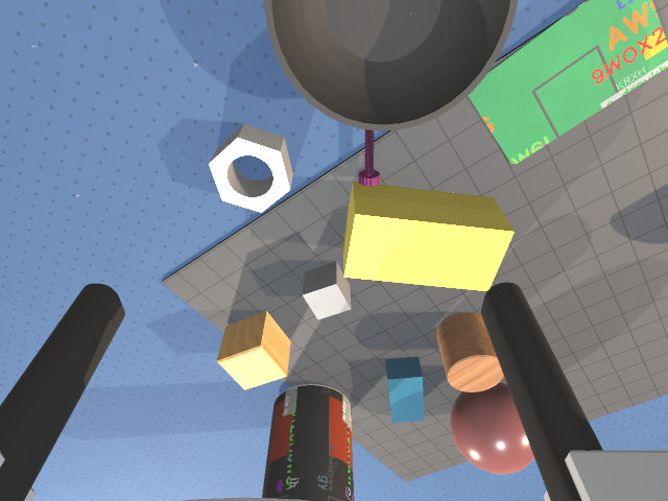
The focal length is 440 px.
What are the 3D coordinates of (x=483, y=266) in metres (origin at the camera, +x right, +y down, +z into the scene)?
(0.083, 0.009, 0.242)

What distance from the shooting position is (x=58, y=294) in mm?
307

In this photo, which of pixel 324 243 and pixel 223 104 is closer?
pixel 223 104

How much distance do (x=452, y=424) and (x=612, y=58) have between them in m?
0.262

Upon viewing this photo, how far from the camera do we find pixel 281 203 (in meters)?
0.262

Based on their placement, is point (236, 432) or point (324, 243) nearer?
point (324, 243)

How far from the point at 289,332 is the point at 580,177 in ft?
0.710

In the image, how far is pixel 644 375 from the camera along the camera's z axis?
35.4 centimetres

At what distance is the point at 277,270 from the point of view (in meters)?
0.291

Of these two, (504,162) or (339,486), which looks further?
(339,486)

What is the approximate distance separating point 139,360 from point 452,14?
32.2 centimetres

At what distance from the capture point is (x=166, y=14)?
205 mm

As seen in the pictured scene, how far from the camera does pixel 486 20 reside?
187mm

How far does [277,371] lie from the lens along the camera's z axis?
0.976ft

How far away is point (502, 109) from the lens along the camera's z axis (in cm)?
22.7

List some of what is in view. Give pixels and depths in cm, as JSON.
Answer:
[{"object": "bowl", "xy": [387, 54], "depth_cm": 21.1}, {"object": "cylinder", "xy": [468, 353], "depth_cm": 28.3}, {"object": "block", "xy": [424, 237], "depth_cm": 23.1}, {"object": "cube", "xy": [327, 290], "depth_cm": 27.0}, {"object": "nut", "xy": [244, 186], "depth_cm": 24.6}, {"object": "bolt", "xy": [368, 172], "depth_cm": 24.1}]

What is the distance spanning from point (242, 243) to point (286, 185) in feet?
0.207

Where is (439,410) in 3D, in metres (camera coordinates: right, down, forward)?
(0.093, 0.140, 0.382)
